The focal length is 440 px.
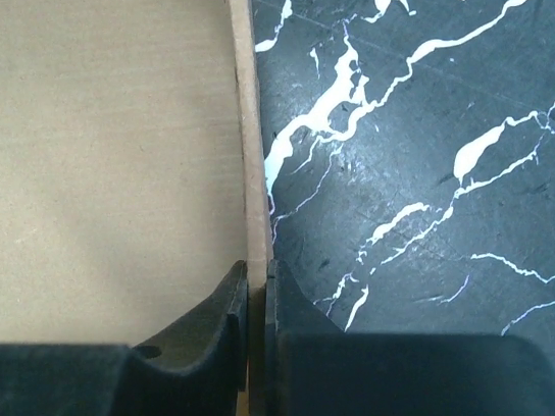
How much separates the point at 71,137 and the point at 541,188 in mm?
188

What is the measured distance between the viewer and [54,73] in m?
0.175

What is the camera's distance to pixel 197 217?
0.585 ft

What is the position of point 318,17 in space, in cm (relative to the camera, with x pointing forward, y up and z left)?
(17.4, 7.4, -1.6)

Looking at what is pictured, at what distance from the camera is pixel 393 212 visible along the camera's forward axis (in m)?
0.178

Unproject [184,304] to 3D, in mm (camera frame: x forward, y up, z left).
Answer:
(181, -40, 38)

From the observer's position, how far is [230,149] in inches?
6.94

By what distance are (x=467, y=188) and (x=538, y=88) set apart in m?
0.047

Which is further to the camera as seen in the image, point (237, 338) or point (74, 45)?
point (74, 45)

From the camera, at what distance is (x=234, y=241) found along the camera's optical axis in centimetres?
17.9

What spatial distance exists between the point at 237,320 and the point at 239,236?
0.273ft

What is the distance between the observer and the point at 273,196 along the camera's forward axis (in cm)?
18.0

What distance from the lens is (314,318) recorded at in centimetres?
9.2

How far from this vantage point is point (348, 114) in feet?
0.577

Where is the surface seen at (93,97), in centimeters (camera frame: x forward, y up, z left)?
(17.6, 4.4, 7.3)

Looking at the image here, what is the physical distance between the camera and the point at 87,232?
180 millimetres

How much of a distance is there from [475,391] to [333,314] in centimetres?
15.5

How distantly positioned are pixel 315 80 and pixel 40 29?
110 mm

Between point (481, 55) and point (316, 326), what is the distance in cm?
13.9

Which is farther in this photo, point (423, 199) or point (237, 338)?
point (423, 199)

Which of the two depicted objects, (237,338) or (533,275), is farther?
(533,275)
